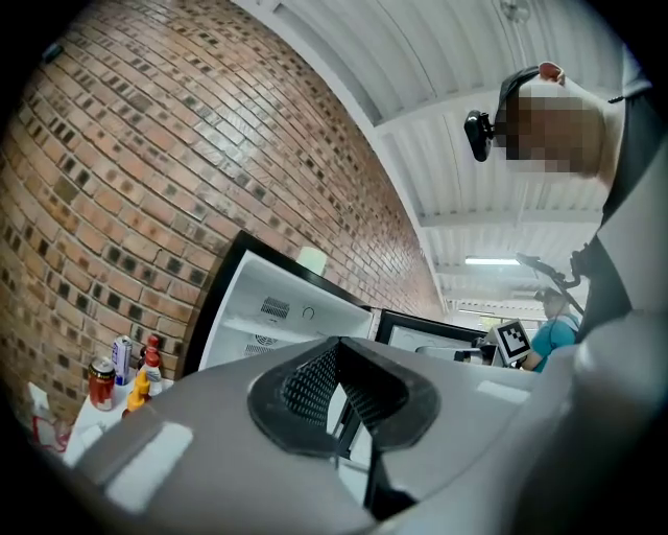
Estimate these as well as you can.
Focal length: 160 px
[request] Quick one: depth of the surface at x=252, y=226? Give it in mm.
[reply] The depth is 521 mm.
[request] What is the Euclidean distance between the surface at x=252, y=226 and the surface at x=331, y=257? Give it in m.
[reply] Looks like 0.419 m.
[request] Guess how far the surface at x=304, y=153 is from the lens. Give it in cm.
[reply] Depth: 65.7 cm.
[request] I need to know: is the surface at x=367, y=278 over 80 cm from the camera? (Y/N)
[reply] Y
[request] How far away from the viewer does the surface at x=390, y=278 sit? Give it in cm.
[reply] Approximately 136.5 cm.
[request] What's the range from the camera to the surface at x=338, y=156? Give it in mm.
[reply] 827 mm.
